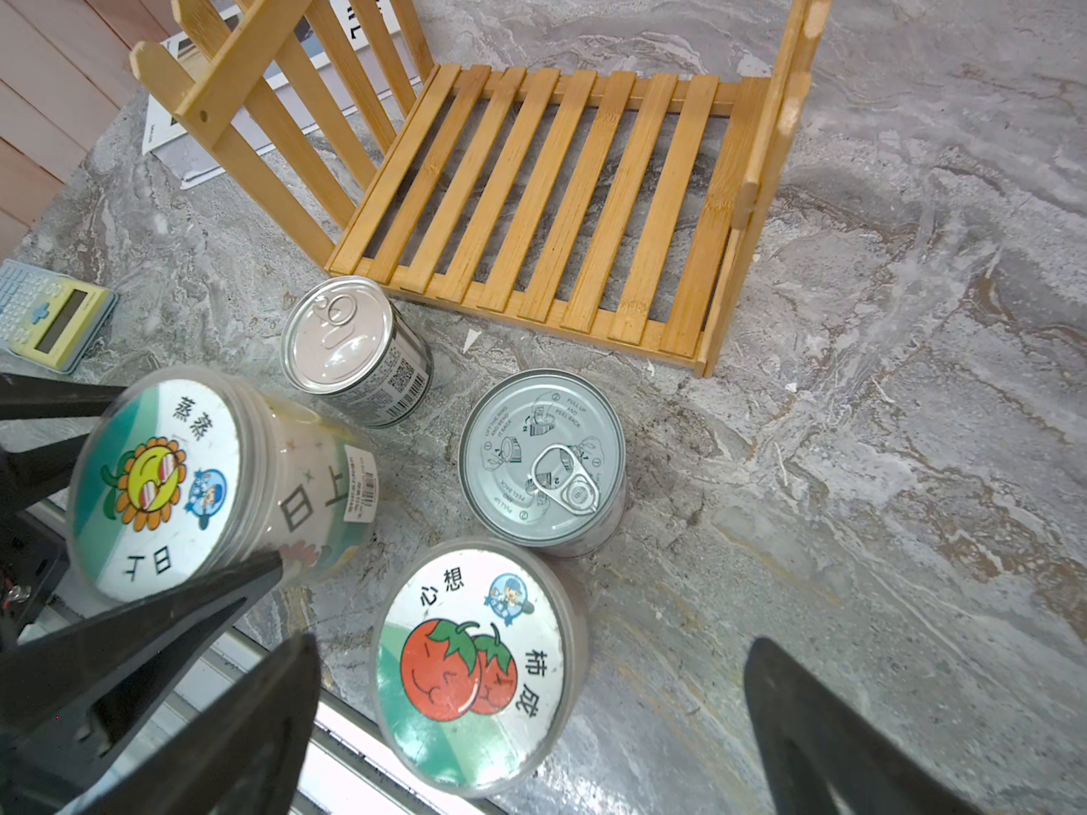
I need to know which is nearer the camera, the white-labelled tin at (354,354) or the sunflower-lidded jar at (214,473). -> the sunflower-lidded jar
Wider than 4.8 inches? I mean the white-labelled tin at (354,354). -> No.
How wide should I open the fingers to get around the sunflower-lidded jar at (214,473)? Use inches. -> I'd say 2.7 inches.
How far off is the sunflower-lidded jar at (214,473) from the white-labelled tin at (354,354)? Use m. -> They're about 0.122 metres apart.
